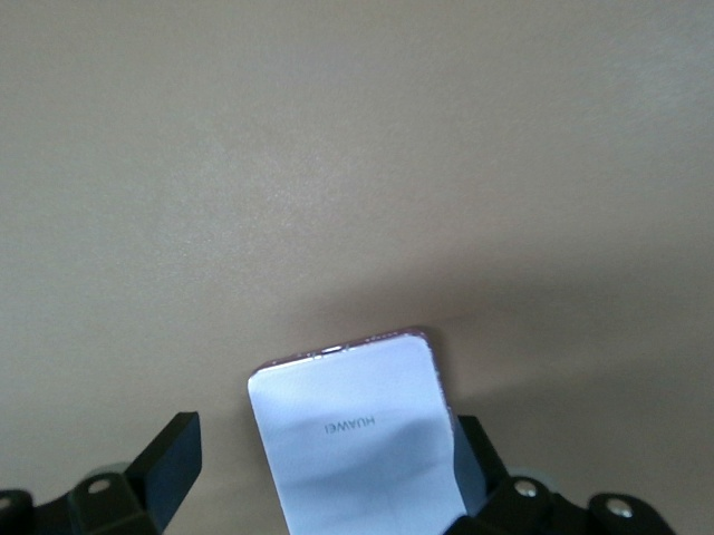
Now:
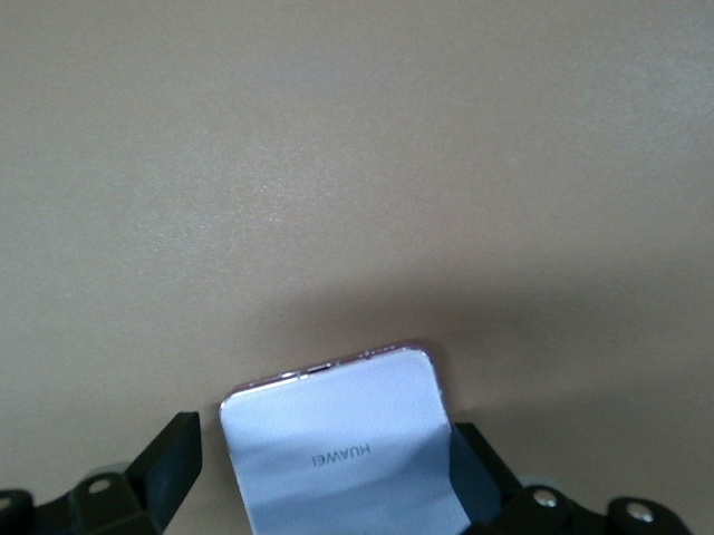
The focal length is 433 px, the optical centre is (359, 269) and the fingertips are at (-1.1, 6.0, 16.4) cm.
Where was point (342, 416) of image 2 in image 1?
[352, 392]
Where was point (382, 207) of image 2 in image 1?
[379, 209]
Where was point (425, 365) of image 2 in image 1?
[423, 349]
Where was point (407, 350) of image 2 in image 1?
[408, 336]
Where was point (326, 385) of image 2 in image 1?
[336, 364]
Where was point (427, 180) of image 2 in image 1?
[419, 182]
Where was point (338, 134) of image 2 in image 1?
[338, 146]
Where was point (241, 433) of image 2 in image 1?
[265, 403]
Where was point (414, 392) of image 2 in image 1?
[413, 373]
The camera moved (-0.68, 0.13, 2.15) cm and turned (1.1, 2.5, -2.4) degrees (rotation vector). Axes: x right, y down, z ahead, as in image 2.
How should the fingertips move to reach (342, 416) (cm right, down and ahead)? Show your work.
Match in image 1: (352, 392)
Lens distortion: small
With the camera's turn undone = (352, 392) rotated by (-1.1, -2.5, 2.4) degrees = (328, 400)
Disparity in y = 400 − 416 = -16 px
Pixels from centre = 400 − 269 = 131 px
Depth = (focal length × move down − pixels from centre × move ahead) ÷ disparity = (433 × 0.13 − 131 × 2.15) ÷ (-16) = (56.29 − 281.65) ÷ (-16) = -225.36 ÷ (-16) = 14.1 cm
Right of the camera = (x − centre x) × depth ÷ focal length = (342 − 359) × 14.1 ÷ 433 = -0.6 cm
Down from the camera = (y − centre y) × depth ÷ focal length = (416 − 269) × 14.1 ÷ 433 = 4.8 cm
From the fingertips = (right, down, depth) − fingertips = (-0.6, 4.8, 14.1) − (-1.1, 6.0, 16.4) = (0.5, -1.2, -2.3) cm
If I closed now, would that point be between the fingertips? maybe
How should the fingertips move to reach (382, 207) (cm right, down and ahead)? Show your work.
Match in image 1: (379, 209)
Lens distortion: small
With the camera's turn undone = (379, 209) rotated by (-1.1, -2.5, 2.4) degrees = (362, 218)
Disparity in x = 362 − 382 = -20 px
Pixels from centre = 362 − 359 = 3 px
Depth = (focal length × move right − pixels from centre × move ahead) ÷ disparity = (433 × (-0.68) − 3 × 2.15) ÷ (-20) = (-294.44 − 6.45) ÷ (-20) = -300.89 ÷ (-20) = 15.0 cm
Right of the camera = (x − centre x) × depth ÷ focal length = (382 − 359) × 15.0 ÷ 433 = 0.8 cm
Down from the camera = (y − centre y) × depth ÷ focal length = (207 − 269) × 15.0 ÷ 433 = -2.1 cm
From the fingertips = (right, down, depth) − fingertips = (0.8, -2.1, 15.0) − (-1.1, 6.0, 16.4) = (1.9, -8.1, -1.4) cm
If I closed now, would that point be between the fingertips? no
